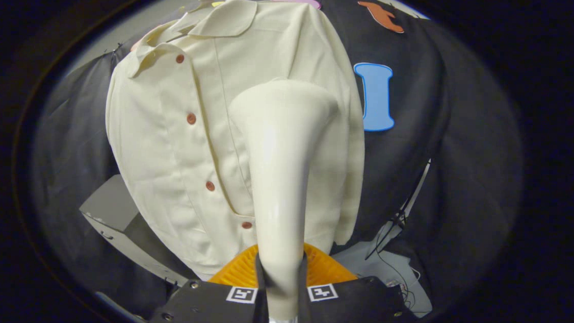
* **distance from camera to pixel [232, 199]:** 21.3 centimeters.
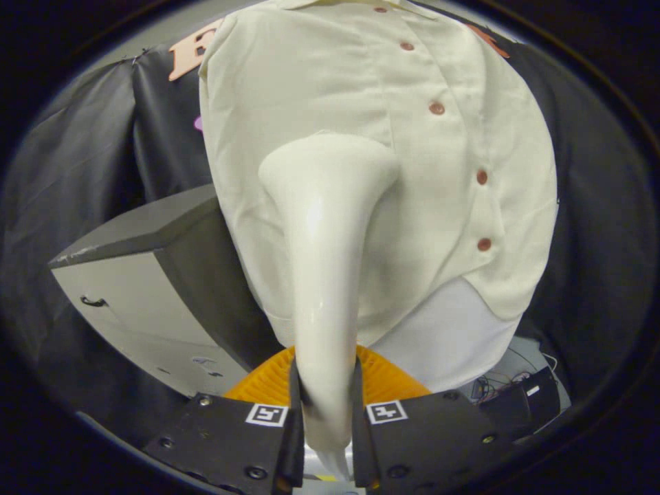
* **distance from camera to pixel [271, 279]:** 22.0 centimeters.
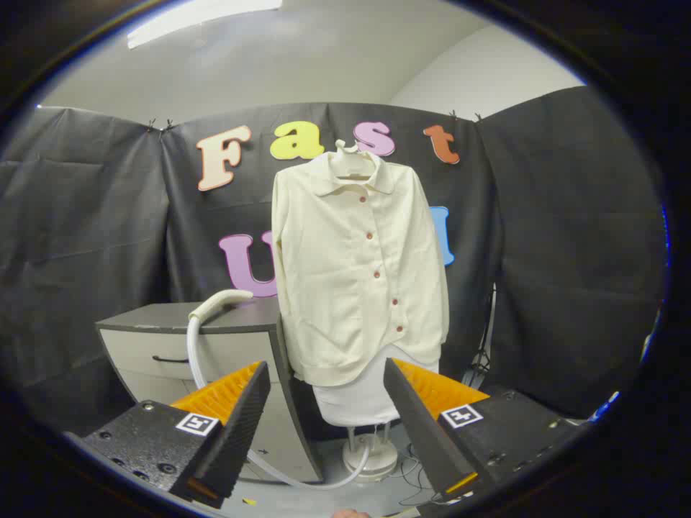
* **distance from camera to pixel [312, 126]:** 88.4 centimeters.
